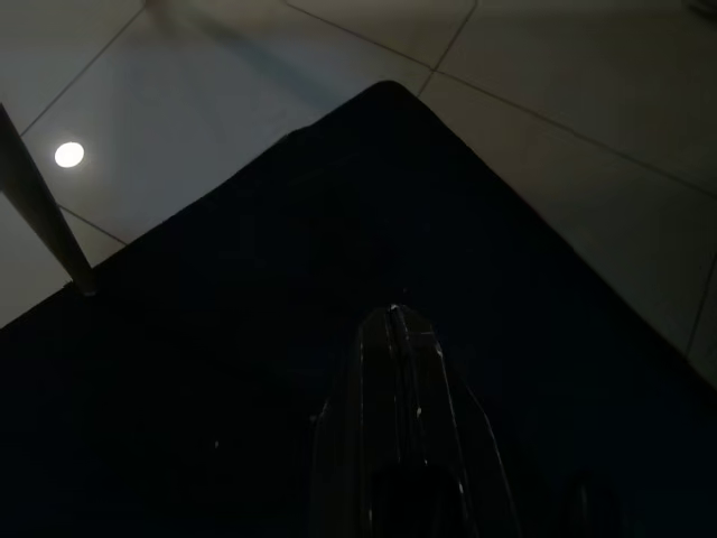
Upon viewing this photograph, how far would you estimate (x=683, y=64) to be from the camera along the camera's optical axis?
0.937 m

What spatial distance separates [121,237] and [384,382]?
802 mm

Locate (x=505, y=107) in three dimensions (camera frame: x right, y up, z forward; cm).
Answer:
(29.0, 32.9, 88.8)

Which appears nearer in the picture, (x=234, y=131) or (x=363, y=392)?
(x=363, y=392)

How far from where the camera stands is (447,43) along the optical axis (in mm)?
926

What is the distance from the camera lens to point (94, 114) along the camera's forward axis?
849 millimetres

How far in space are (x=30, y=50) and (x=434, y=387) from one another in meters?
1.147

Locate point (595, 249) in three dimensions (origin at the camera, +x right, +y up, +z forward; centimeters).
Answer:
(43.4, 4.3, 82.5)

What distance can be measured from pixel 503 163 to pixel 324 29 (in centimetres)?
45.8

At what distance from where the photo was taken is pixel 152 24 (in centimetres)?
91.1

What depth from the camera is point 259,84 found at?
2.878 ft

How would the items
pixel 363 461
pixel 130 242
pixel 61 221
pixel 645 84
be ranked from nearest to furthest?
pixel 363 461, pixel 61 221, pixel 130 242, pixel 645 84

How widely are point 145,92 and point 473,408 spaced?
0.979m

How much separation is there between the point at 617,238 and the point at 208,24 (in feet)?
2.994

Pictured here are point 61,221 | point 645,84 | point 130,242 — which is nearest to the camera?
point 61,221

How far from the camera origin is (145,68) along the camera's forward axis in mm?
880

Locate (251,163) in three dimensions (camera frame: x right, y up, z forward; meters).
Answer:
(-0.194, 0.196, 0.804)

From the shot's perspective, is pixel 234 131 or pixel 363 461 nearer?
pixel 363 461

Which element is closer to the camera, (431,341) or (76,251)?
(431,341)

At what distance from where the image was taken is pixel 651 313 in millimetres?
797

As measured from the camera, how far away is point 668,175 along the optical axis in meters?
0.872

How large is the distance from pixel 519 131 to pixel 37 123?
0.920 m

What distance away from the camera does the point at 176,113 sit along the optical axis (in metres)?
0.853
